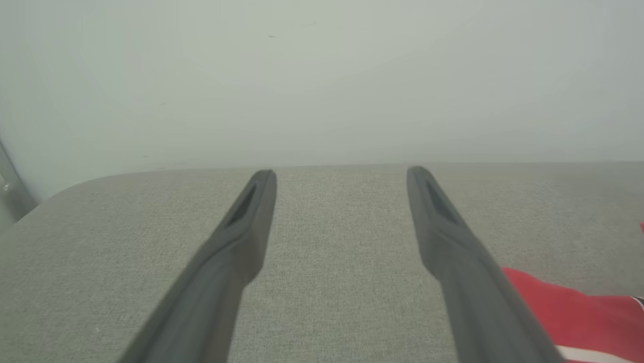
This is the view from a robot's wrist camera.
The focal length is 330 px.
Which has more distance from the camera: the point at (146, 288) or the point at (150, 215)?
the point at (150, 215)
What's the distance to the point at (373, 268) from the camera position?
It's roughly 318 millimeters from the lens.
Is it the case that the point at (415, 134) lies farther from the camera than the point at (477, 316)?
yep
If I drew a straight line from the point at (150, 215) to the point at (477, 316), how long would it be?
approx 420 millimeters
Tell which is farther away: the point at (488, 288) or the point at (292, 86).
The point at (292, 86).
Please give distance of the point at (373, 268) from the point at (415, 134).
Roughly 403 millimeters in a straight line.
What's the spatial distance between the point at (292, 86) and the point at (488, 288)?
About 589 millimeters apart.
